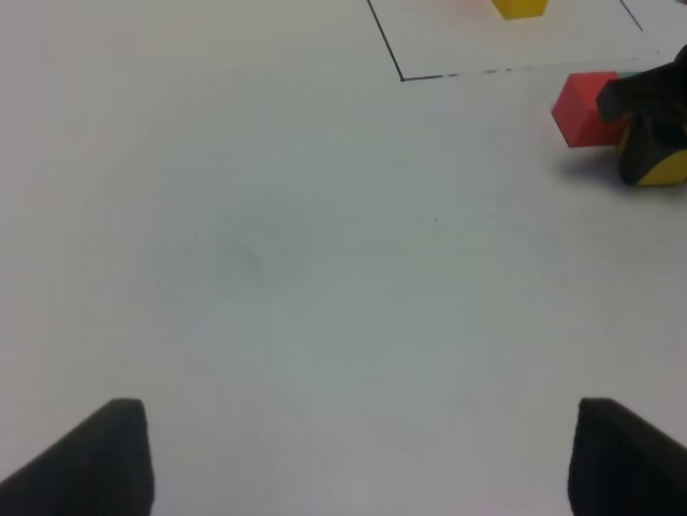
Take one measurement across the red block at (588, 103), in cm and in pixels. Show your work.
True size ≈ 5.1 cm
Opposite edges: (586, 73), (591, 145)
Apparent size = sqrt((591 - 586)^2 + (145 - 73)^2) = 72 px
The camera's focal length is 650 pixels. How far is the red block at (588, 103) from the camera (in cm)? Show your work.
Distance from the camera = focal length * true size / apparent size = 650 * 5.1 / 72 = 46.0 cm
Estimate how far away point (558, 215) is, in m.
0.441
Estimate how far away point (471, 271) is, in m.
0.411
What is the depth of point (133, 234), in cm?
40.9
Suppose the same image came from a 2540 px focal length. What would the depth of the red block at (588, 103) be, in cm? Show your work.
Distance from the camera = focal length * true size / apparent size = 2540 * 5.1 / 72 = 179.9 cm
